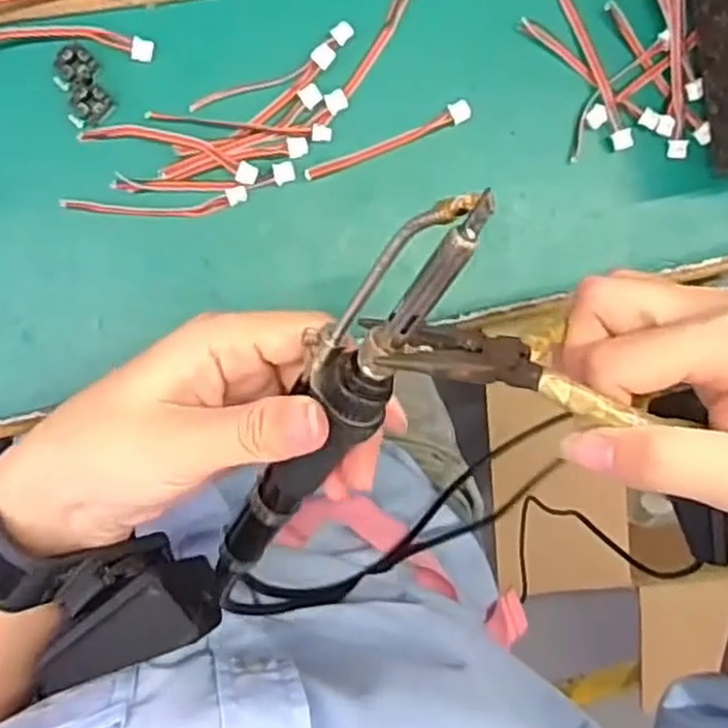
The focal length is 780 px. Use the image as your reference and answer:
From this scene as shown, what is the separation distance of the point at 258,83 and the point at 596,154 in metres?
0.152

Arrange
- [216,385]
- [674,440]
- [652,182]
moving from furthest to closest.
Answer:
[652,182] > [216,385] > [674,440]

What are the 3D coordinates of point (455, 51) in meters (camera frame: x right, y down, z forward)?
(0.040, -0.136, 0.337)

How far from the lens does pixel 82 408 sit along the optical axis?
10.22 inches

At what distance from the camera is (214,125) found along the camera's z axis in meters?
0.327

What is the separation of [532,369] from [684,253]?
171 millimetres

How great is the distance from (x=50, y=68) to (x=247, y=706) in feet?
0.837

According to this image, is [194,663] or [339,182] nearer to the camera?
[194,663]

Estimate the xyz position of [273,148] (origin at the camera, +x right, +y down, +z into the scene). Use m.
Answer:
(-0.038, -0.091, 0.328)

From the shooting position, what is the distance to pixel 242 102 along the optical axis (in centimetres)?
32.8

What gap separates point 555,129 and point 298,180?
117 mm

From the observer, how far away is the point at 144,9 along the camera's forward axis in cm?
31.8

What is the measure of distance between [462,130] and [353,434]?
0.170 m

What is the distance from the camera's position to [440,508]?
514 mm

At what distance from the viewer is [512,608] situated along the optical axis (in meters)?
0.532

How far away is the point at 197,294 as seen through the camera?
334mm

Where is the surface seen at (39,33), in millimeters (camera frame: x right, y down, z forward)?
(-130, -133, 311)

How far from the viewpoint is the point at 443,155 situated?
1.118 ft

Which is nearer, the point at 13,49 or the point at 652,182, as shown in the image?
the point at 13,49

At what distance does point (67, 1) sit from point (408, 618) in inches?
11.86

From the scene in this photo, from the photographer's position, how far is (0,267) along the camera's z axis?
12.69 inches

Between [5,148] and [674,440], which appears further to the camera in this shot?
[5,148]

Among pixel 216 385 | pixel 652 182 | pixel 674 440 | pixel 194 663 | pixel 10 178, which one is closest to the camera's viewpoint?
pixel 674 440
